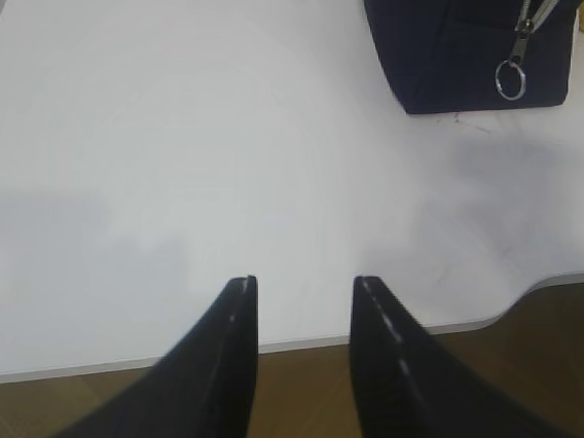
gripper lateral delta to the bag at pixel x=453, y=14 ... right 10.8 cm
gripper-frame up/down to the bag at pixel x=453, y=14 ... up 5.6 cm
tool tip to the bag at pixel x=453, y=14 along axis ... 28.2 cm
